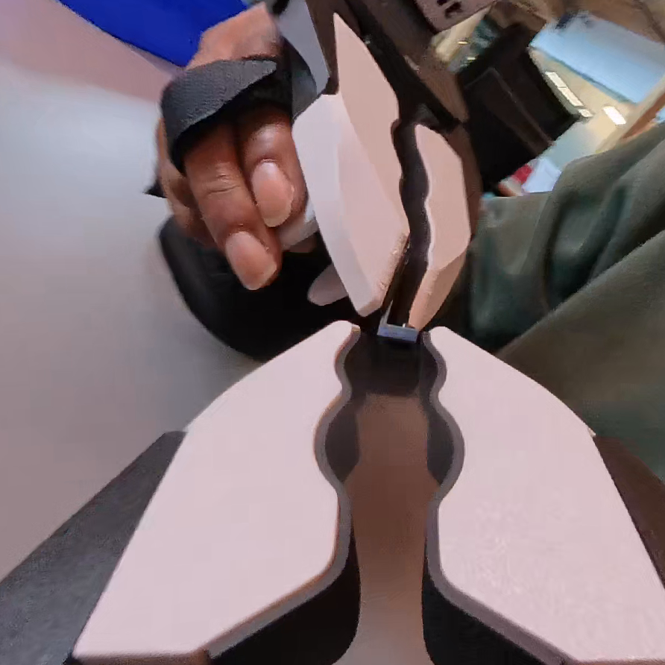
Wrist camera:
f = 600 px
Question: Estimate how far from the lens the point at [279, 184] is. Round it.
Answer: Looks like 17 centimeters.

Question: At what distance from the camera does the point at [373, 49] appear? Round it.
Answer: The camera is 20 centimeters from the point at [373, 49].

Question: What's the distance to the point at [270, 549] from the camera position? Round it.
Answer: Its depth is about 7 centimeters.

